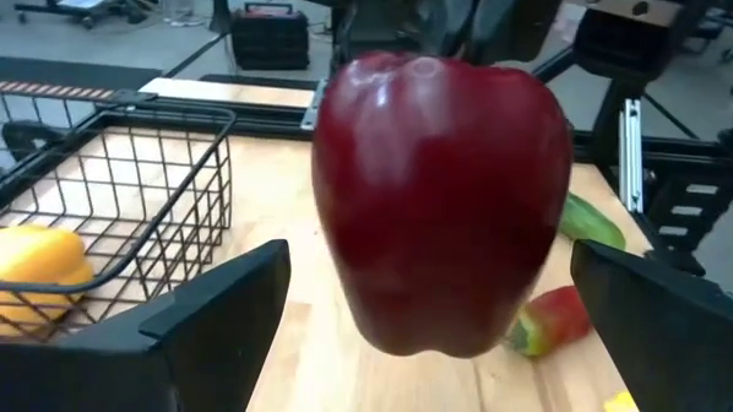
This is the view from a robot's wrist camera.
Operator: how much do we translate the arm in the plane perpendicular to the gripper's axis to target the apple
Robot: Right 0.000 m / up 0.025 m.
